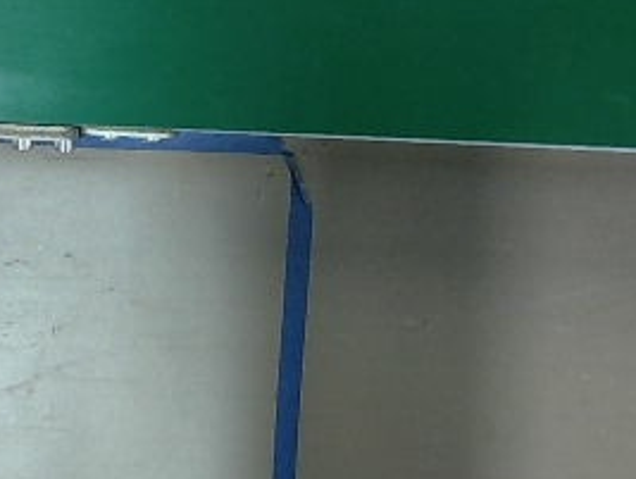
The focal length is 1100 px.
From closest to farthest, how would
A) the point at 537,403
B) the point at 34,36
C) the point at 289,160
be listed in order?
the point at 34,36
the point at 289,160
the point at 537,403

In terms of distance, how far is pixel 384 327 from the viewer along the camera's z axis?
0.471m

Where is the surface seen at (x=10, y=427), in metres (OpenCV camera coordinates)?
(-0.131, 0.081, 0.462)

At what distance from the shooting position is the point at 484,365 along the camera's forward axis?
0.478 metres

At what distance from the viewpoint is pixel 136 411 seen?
467 mm

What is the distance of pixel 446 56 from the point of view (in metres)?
0.384

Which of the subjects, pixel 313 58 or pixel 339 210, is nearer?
pixel 313 58

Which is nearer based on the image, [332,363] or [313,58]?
[313,58]

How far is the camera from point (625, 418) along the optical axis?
48.9 centimetres

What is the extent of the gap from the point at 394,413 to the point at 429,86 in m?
0.157

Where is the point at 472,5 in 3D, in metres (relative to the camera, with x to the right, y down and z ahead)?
(0.052, -0.079, 0.382)

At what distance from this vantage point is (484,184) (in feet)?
1.520

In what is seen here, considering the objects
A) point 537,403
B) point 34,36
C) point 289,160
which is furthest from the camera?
point 537,403

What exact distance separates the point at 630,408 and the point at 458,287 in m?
0.092

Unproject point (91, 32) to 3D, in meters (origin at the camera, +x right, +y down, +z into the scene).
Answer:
(-0.077, -0.071, 0.370)

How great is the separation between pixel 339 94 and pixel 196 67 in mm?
50

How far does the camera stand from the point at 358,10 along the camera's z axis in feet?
1.241

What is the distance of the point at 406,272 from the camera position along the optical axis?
1.532ft

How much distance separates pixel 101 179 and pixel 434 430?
0.177m

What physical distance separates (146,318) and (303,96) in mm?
132

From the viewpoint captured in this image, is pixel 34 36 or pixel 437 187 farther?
pixel 437 187

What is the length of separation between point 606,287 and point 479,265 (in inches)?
2.12

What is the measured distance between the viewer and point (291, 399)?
47.2 cm
